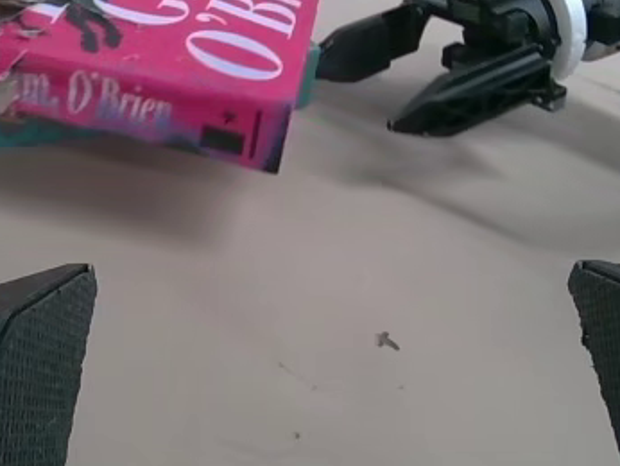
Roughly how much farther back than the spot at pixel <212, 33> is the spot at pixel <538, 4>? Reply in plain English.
About 6.6 cm.
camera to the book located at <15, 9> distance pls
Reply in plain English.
24.1 cm.
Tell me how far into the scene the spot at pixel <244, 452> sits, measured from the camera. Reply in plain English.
It's about 19.3 cm away.
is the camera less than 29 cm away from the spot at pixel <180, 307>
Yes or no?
yes
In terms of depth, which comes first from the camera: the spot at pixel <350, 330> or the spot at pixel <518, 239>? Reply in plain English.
Going with the spot at pixel <350, 330>.
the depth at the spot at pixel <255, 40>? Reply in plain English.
25.9 cm or so.
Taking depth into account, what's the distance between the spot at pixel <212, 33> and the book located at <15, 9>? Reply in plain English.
They're about 6.9 cm apart.
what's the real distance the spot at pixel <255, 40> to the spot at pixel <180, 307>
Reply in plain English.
About 10.3 cm, straight-line.
